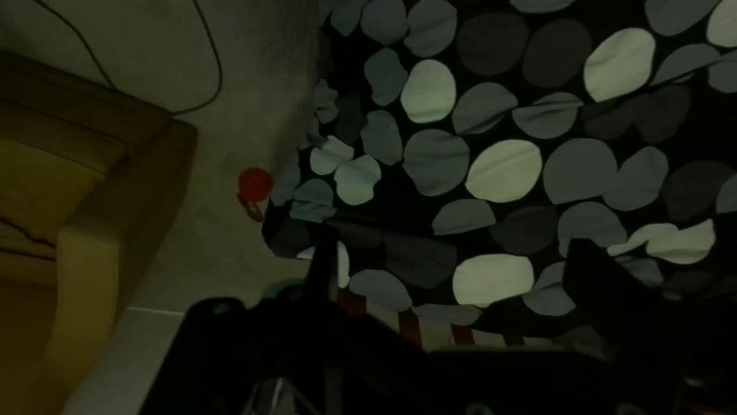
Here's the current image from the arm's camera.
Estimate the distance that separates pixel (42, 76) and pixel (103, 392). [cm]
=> 100.6 cm
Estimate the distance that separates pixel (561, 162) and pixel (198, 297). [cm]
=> 162.4 cm
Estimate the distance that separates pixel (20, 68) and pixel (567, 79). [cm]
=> 139.5 cm
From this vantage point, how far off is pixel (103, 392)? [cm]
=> 140.4 cm
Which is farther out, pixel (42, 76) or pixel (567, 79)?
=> Pixel (42, 76)
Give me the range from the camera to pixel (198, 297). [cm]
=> 177.7 cm
